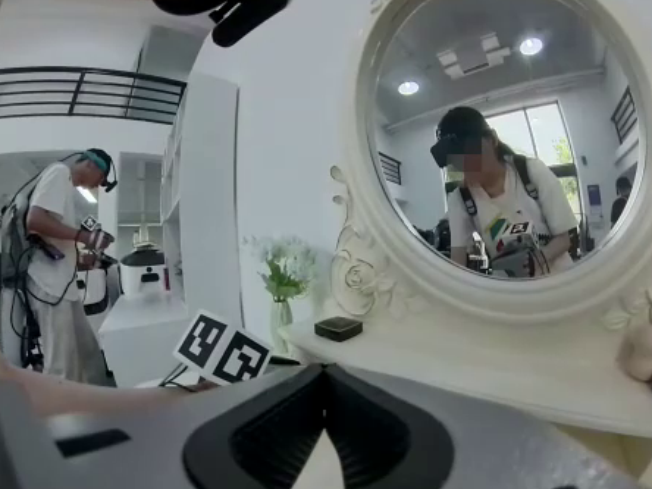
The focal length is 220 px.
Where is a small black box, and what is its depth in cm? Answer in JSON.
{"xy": [337, 329], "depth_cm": 35.6}
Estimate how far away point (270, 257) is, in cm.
43.2
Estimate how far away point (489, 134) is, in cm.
25.4
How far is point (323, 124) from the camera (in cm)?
48.0
